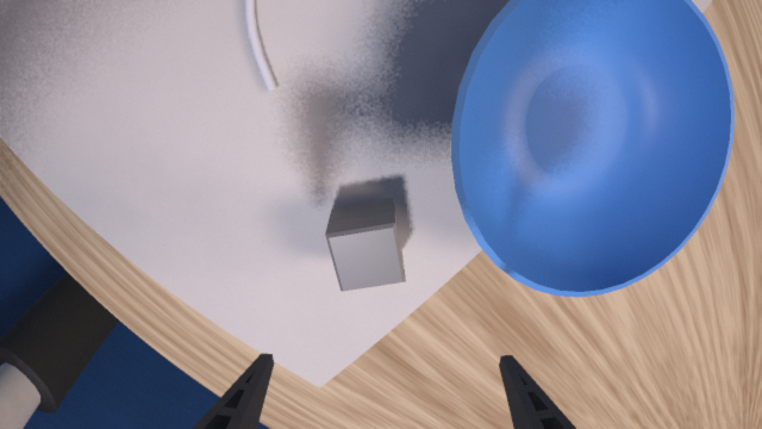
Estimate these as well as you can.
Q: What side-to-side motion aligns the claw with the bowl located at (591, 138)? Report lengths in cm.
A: right: 10.0
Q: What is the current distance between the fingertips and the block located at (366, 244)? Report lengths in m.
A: 0.053
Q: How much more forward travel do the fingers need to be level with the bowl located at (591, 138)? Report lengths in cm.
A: 7.4
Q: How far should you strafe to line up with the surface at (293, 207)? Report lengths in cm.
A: left: 4.6
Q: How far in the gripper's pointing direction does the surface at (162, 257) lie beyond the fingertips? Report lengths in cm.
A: 7.4
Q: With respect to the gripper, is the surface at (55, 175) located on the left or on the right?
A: left
